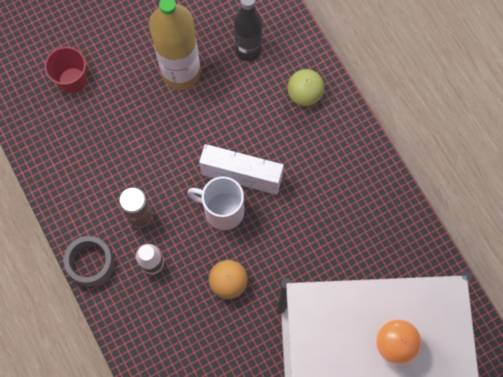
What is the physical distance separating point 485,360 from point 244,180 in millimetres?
614

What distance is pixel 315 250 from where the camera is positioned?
1.798 m

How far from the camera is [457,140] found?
2.707 m

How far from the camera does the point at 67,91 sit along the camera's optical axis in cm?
188.5

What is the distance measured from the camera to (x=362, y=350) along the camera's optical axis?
4.706 feet

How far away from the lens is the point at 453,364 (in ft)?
4.684

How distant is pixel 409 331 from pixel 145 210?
24.04 inches

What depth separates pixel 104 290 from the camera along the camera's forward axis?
1775mm

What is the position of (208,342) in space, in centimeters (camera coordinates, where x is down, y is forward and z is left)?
(31.3, 174.5, 8.7)

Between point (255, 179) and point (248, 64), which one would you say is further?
point (248, 64)

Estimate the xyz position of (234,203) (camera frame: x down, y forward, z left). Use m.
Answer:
(0.031, 1.823, 0.036)

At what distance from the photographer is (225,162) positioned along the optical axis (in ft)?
5.776

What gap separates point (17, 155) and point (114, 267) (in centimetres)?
33.1

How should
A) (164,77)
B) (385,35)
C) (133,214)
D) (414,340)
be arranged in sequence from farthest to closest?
(385,35) > (164,77) > (133,214) > (414,340)

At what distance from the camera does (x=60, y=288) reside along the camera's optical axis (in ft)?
8.461

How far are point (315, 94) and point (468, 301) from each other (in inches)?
23.30

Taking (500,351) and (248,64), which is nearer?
(500,351)
